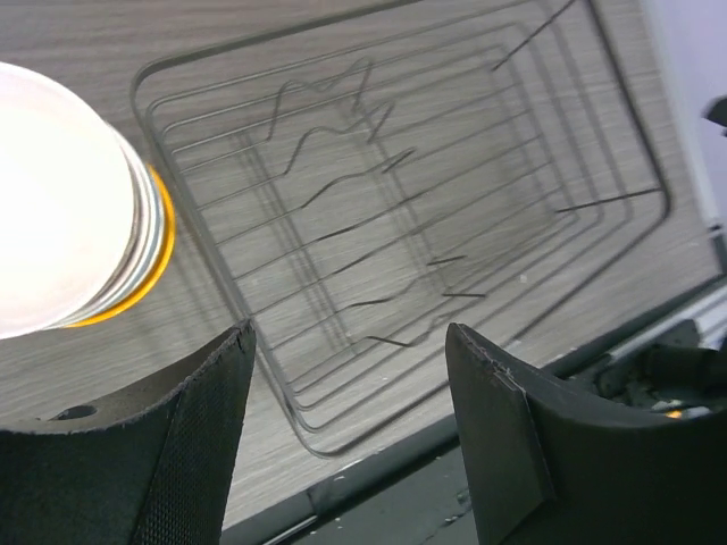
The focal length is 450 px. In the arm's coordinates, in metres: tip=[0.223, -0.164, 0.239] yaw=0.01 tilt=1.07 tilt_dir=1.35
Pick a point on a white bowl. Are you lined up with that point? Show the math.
White bowl: at (66, 190)
Spot straight below the gripper: (246, 335)
Error right in the image ≈ -0.101 m
Error up in the image ≈ 0.060 m
Image right, in the arm's axes = (cos(yaw), sin(yaw)) = (cos(0.01), sin(0.01)) = (1.000, 0.010)
Image up, in the arm's axes = (-sin(yaw), cos(yaw)) = (-0.010, 1.000)
Move = error right × image right + error up × image up = -0.101 × (1.000, 0.010) + 0.060 × (-0.010, 1.000) = (-0.102, 0.059) m
Goal = tip + move = (0.223, -0.164) + (-0.102, 0.059) = (0.121, -0.105) m
Length of the move = √((-0.102)² + 0.059²) = 0.118 m
Lined up (within 0.02 m)? 0.118 ≥ 0.02, so no
